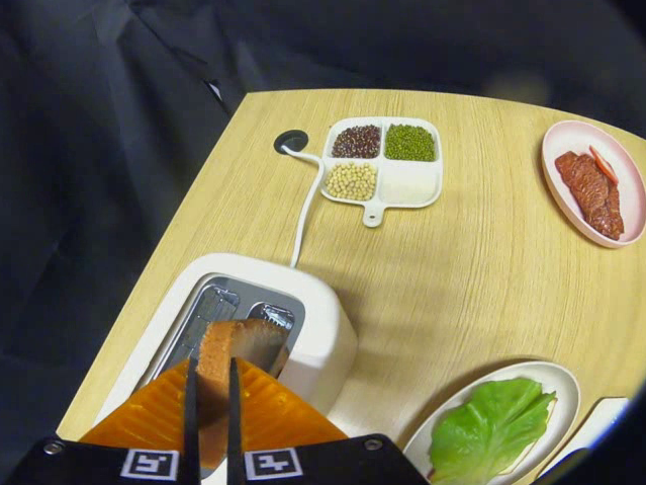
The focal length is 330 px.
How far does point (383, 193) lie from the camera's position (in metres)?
0.402

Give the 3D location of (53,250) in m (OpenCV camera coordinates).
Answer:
(-0.616, 0.030, 0.584)

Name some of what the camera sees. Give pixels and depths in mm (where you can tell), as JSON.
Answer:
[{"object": "table", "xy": [467, 288], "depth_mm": 335}, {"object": "white toaster", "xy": [311, 328], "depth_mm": 177}, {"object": "green lettuce leaf", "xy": [488, 430]}, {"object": "white plate", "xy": [560, 388]}]

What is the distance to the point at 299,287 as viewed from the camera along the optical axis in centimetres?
19.1

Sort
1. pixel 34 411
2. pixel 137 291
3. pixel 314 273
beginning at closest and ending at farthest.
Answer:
pixel 314 273
pixel 137 291
pixel 34 411

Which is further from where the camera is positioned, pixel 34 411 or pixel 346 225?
pixel 34 411

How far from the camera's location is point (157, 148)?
80.2cm

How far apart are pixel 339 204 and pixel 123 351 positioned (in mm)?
384

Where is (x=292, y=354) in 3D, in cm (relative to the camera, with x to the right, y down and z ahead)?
(-1.3, 6.9, 17.0)

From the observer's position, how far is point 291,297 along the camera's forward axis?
0.620ft

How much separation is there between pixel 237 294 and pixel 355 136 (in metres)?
0.356

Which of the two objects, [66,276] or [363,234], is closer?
[363,234]

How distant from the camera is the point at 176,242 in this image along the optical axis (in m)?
0.470

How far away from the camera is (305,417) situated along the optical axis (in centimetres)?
9.9

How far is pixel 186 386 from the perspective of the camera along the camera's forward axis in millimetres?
111

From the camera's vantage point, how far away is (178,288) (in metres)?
0.220

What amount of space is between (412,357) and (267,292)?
19.9 cm

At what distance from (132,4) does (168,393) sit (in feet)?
3.138
